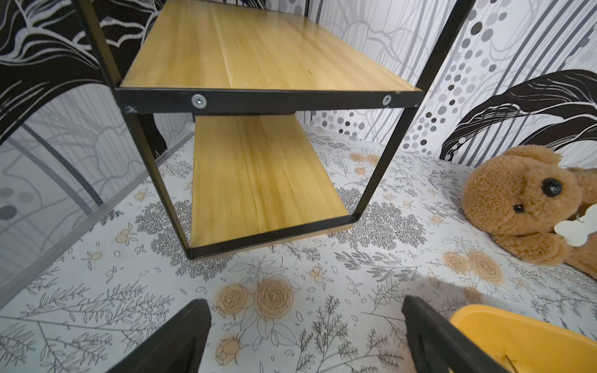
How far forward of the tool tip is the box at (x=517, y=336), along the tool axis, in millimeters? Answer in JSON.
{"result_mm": 43}
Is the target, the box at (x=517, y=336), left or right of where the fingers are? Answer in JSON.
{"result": "right"}
